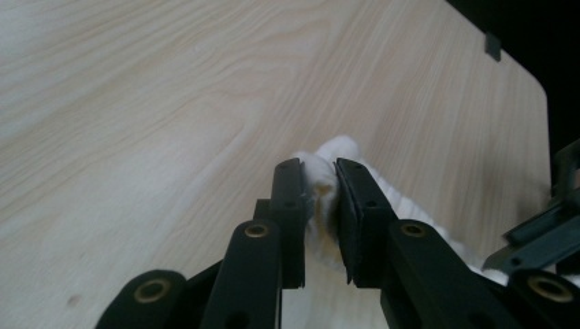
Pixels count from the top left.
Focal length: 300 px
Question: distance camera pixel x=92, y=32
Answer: ~14.4cm

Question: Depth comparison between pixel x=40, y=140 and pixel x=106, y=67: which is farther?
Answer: Pixel x=106, y=67

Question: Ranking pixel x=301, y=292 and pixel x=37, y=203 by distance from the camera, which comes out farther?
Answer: Pixel x=301, y=292

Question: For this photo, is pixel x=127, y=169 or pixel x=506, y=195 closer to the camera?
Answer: Pixel x=127, y=169

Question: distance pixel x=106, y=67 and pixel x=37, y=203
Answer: ~6.8cm

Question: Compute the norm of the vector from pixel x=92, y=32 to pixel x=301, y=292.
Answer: ~15.9cm

